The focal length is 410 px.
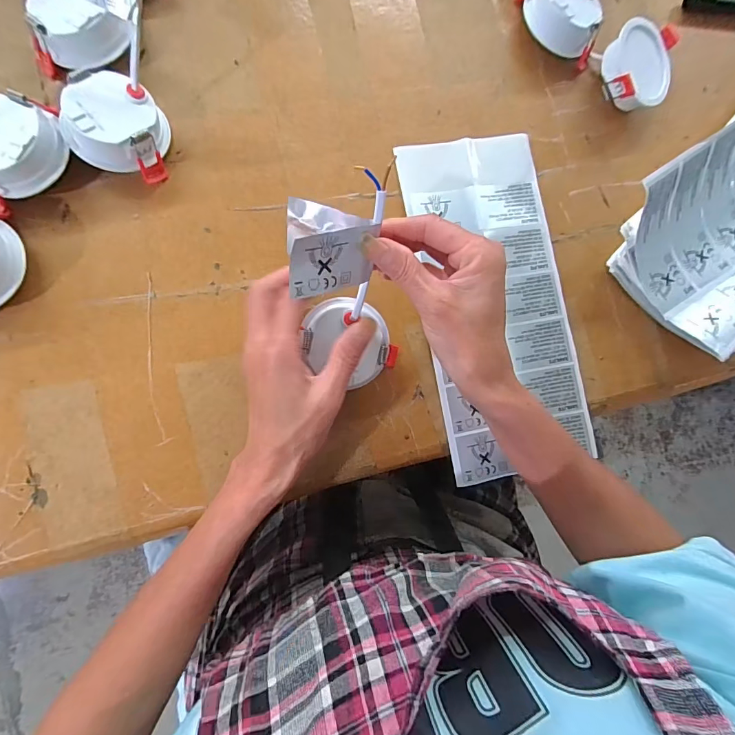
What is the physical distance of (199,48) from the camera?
0.340m

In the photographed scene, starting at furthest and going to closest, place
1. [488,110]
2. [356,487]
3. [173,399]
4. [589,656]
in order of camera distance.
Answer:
[356,487], [488,110], [173,399], [589,656]

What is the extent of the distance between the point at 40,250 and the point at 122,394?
12.5cm

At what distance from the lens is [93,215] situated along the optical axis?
0.322 meters

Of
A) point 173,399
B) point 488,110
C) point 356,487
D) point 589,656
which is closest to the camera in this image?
point 589,656

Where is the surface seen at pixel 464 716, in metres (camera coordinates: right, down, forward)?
(0.044, 0.159, 0.189)

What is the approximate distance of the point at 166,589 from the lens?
269 millimetres

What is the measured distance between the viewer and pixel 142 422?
1.032 feet

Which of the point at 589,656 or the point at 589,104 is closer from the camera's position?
the point at 589,656

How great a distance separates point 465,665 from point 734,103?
56.7 cm

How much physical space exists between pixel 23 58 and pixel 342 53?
249 mm

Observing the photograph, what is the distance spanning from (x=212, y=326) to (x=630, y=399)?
0.375m

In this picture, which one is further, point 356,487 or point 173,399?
point 356,487

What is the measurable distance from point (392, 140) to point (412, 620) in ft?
1.188

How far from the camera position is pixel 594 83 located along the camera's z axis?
1.287 ft

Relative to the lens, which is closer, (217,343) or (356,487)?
(217,343)

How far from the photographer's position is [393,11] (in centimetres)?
36.7

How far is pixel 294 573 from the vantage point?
0.342 meters

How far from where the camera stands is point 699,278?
1.204ft

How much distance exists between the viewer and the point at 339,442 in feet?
1.092

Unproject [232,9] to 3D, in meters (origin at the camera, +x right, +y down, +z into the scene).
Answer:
(-0.113, -0.299, 0.345)

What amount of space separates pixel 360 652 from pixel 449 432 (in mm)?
182

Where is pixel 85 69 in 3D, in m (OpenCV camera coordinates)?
(-0.204, -0.215, 0.299)
